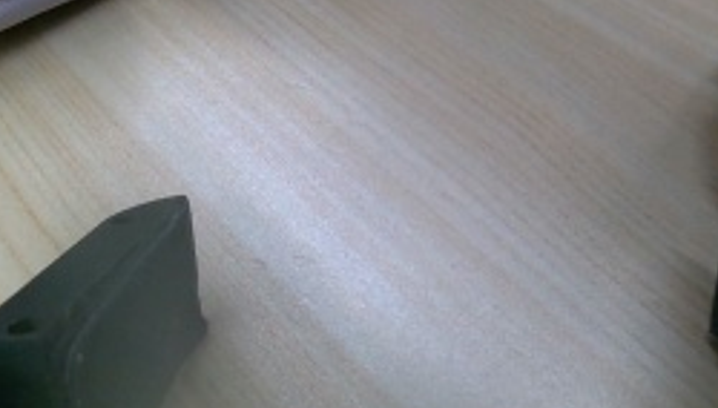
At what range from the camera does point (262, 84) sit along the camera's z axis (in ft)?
0.409

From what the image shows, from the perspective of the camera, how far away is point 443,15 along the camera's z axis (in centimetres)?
13.0

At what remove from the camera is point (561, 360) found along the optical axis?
0.096 meters

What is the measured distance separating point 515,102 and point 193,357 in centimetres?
7.4

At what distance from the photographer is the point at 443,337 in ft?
0.324

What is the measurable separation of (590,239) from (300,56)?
0.067 meters

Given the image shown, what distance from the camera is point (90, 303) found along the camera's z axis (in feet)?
0.216

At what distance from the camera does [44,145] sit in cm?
12.1

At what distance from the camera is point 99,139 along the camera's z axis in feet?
0.398

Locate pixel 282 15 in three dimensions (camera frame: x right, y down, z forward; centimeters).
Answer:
(-1.6, -4.0, 13.3)

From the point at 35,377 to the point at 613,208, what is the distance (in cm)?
9.0

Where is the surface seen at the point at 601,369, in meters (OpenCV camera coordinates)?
(0.038, 0.026, 0.094)

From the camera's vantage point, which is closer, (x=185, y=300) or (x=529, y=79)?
(x=185, y=300)

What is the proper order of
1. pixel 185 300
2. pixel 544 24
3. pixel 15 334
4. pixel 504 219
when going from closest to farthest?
pixel 15 334
pixel 185 300
pixel 504 219
pixel 544 24

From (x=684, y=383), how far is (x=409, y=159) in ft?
0.191

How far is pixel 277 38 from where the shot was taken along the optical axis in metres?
0.130

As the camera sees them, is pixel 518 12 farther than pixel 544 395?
Yes

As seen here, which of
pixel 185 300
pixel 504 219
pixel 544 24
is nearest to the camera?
pixel 185 300

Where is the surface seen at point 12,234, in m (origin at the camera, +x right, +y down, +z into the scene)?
(-0.060, 0.005, 0.113)

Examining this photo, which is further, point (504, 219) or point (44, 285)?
point (504, 219)

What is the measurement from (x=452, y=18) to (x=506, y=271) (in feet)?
0.188

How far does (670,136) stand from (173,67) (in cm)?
9.8

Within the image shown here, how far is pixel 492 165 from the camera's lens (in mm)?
113
